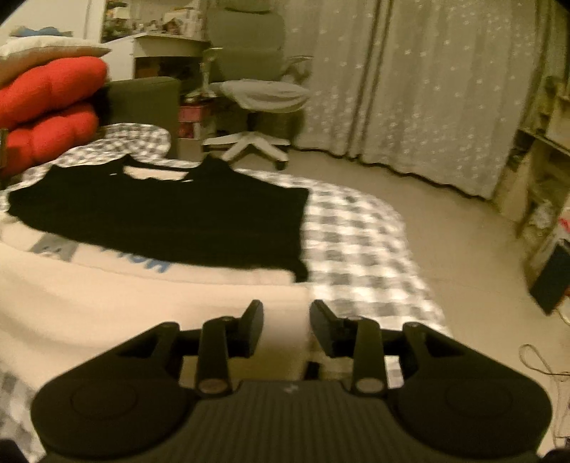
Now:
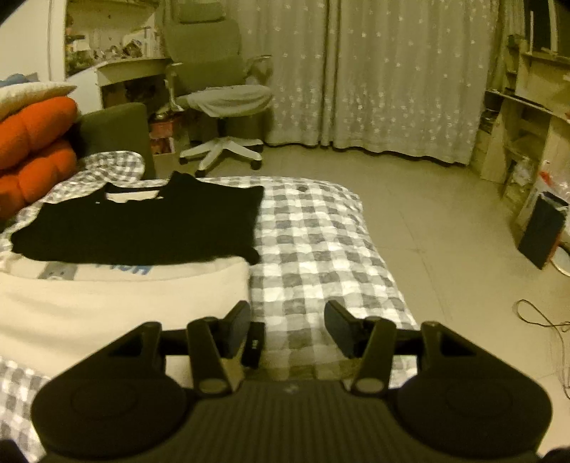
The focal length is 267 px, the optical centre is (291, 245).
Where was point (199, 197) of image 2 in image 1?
[235, 188]
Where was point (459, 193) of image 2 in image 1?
[478, 227]
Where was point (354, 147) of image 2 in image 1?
[380, 164]
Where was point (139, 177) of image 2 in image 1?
[162, 155]
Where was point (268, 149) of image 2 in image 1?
[294, 151]
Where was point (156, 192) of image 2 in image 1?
[182, 174]
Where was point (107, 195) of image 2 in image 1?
[125, 168]
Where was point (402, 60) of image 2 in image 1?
[441, 84]
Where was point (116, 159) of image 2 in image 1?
[141, 132]
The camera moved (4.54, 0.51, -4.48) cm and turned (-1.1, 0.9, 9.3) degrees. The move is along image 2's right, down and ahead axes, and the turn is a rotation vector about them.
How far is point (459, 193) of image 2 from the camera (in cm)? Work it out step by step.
Same point in image 1: (478, 227)
Lens distortion: too large to triangulate
Depth ≈ 142.9 cm
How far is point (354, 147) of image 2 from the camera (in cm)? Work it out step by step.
Same point in image 1: (380, 164)
Lens distortion: too large to triangulate
Depth ≈ 188.6 cm
